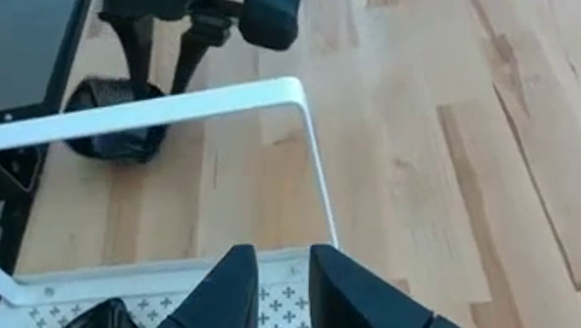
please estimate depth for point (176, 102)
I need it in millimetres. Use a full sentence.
In this image, the depth of point (176, 102) is roughly 240 mm.

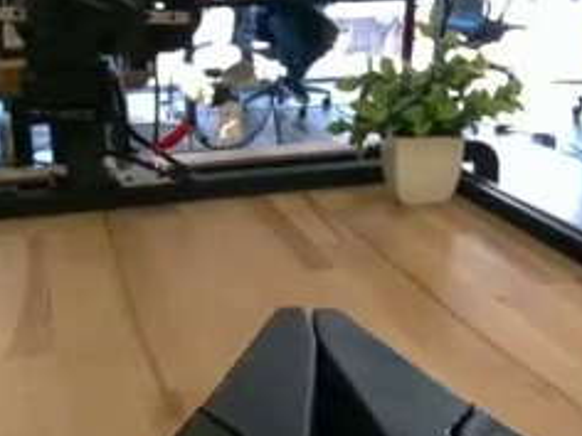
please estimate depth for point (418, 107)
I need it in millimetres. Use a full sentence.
In this image, the depth of point (418, 107) is roughly 738 mm.

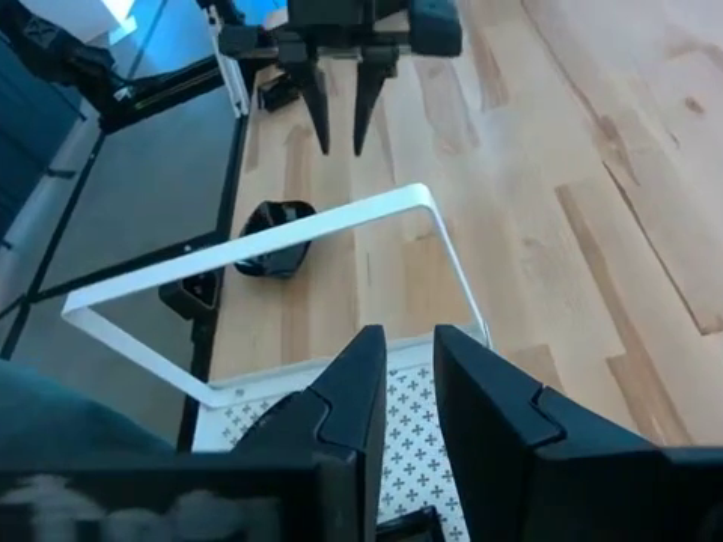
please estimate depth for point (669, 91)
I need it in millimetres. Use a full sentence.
In this image, the depth of point (669, 91) is roughly 413 mm.

